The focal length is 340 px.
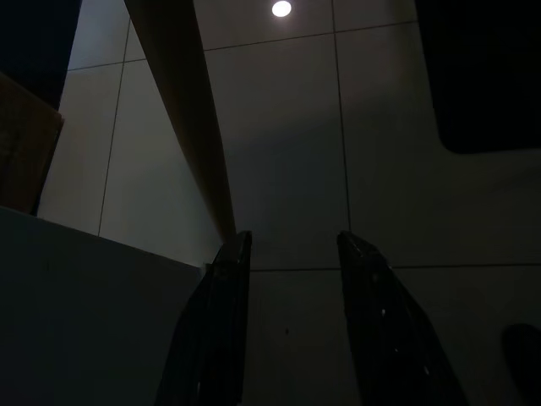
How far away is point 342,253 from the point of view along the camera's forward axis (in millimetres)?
102

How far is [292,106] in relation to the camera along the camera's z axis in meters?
0.803

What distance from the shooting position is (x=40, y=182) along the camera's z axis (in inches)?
32.99

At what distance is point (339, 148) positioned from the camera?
758 mm

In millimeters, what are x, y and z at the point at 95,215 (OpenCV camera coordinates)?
(-421, 25, 809)

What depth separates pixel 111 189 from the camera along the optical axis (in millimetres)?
819

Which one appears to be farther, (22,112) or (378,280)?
(22,112)

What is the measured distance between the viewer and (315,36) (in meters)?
0.840

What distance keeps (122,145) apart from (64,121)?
0.199 meters

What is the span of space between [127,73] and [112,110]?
111mm

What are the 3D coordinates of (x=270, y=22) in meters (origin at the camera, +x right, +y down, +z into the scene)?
(0.002, -0.475, 0.875)

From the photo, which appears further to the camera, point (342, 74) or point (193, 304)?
point (342, 74)

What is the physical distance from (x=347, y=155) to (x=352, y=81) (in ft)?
0.617

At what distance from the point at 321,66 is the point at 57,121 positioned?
2.283ft

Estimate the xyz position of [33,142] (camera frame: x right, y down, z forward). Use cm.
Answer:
(-58.1, -15.3, 82.0)

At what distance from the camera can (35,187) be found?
824 millimetres

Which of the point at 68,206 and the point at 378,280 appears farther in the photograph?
the point at 68,206

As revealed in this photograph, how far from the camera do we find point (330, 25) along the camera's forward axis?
841mm

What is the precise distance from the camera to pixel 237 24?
0.888 metres

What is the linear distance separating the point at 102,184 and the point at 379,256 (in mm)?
861

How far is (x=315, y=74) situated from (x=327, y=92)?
5.9 cm
